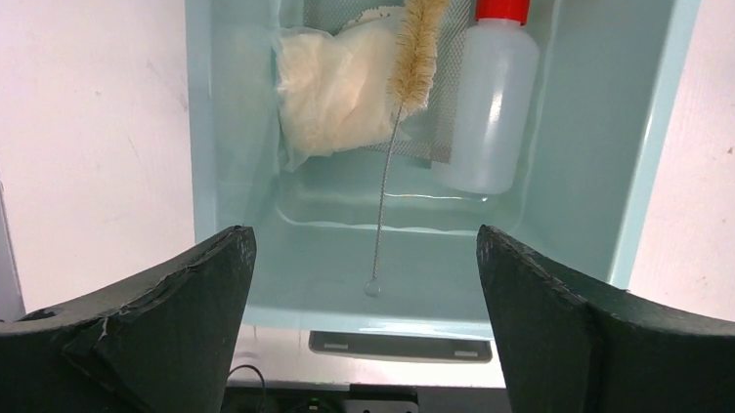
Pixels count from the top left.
If the white squeeze bottle at (498, 65) slid a bit rightward in the camera's view, would the room between it and the gripper become larger or smaller?
Larger
Which way does the white squeeze bottle at (498, 65) travel if it's shoved outward, away from the photo's middle, left or right?
Right
